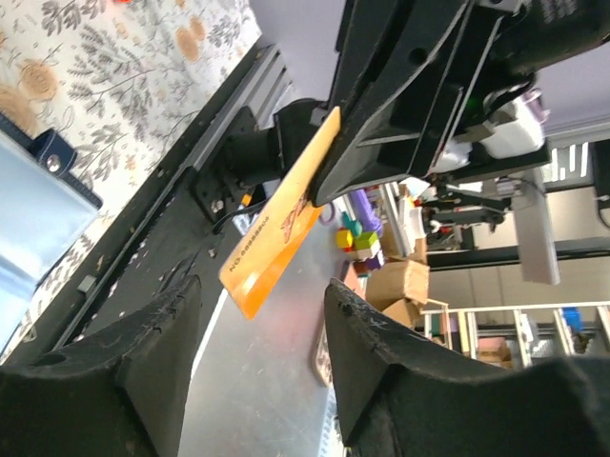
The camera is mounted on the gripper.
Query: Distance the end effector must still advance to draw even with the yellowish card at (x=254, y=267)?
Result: 0.8 centimetres.
